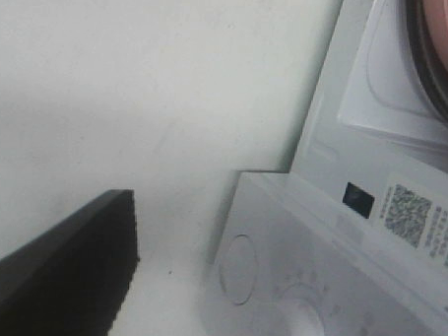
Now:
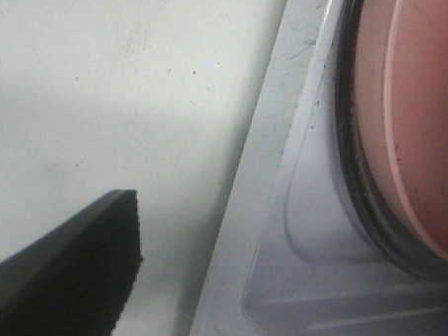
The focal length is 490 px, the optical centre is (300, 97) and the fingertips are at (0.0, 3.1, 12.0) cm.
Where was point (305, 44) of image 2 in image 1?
out of view
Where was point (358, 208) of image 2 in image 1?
[421, 75]
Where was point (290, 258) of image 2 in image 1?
[370, 98]
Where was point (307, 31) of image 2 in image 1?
out of view
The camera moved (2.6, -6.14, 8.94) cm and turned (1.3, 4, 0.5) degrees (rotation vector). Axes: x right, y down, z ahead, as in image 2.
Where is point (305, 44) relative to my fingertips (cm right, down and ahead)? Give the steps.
Match in image 1: out of view, so can't triangulate
Depth ≈ 19.7 cm
Right of the camera = (x - centre x) · depth / focal length = (305 - 300) · 19.7 / 490 = 0.2 cm
Down from the camera = (y - centre y) · depth / focal length = (44 - 97) · 19.7 / 490 = -2.1 cm
From the fingertips = (right, down, depth) - fingertips = (0.2, -2.1, 19.7) - (0.0, 3.1, 12.0) = (0.2, -5.2, 7.7) cm
If I closed now, would that point be between the fingertips? no
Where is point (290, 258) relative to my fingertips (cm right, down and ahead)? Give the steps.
Match in image 1: (370, 98)
Lens distortion: small
Without the rotation = (370, 98) rotated by (-1.3, -4, -0.5) degrees = (335, 109)
Shift in y = 109 - 258 = -149 px
Pixels from centre = 109 - 97 = 12 px
Depth = (focal length · move down - pixels from centre · move ahead) / shift = (490 · (-6.14) - 12 · 8.94) / (-149) = (-3008.6 - 107.28) / (-149) = -3115.88 / (-149) = 20.9 cm
Right of the camera = (x - centre x) · depth / focal length = (290 - 300) · 20.9 / 490 = -0.4 cm
Down from the camera = (y - centre y) · depth / focal length = (258 - 97) · 20.9 / 490 = 6.9 cm
From the fingertips = (right, down, depth) - fingertips = (-0.4, 6.9, 20.9) - (0.0, 3.1, 12.0) = (-0.4, 3.8, 8.9) cm
If I closed now, would that point be between the fingertips? no
